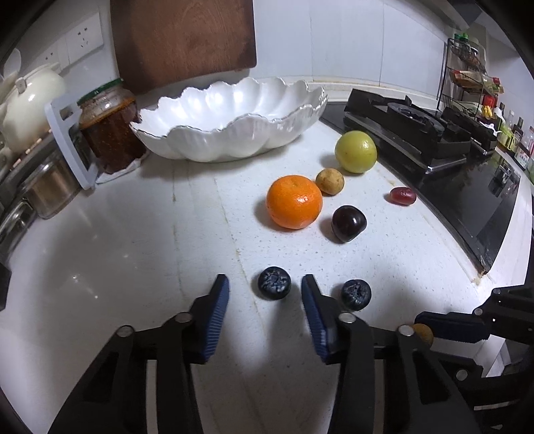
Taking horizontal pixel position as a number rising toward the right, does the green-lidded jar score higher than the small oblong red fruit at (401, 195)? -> no
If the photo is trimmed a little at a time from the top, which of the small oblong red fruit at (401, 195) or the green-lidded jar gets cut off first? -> the green-lidded jar
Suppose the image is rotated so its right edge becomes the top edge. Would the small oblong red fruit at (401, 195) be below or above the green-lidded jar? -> above
